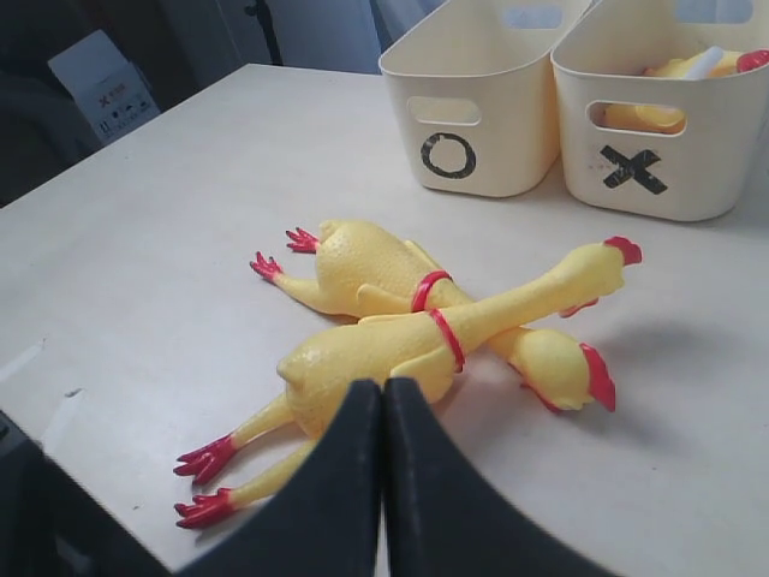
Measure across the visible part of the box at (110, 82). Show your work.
Actual size ≈ 19.9 cm
Endpoints: (78, 105), (134, 66)
Size in the image = √((134 − 78)² + (105 − 66)²) = 68 px
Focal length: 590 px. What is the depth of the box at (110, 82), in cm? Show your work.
Distance = focal length × actual size / size in the image = 590 × 19.9 / 68 = 172.7 cm
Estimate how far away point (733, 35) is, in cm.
62.3
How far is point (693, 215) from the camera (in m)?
0.525
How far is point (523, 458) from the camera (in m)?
0.397
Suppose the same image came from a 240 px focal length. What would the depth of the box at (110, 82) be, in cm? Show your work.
Distance = focal length × actual size / size in the image = 240 × 19.9 / 68 = 70.2 cm
